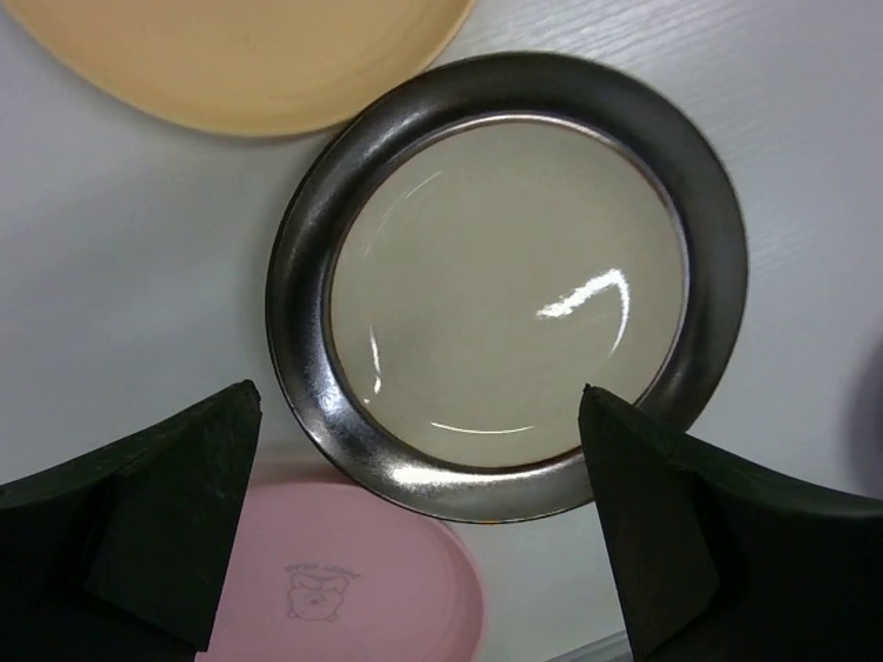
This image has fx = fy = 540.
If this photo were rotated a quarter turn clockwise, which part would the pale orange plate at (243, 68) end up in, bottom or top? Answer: top
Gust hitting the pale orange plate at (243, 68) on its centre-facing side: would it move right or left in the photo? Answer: left
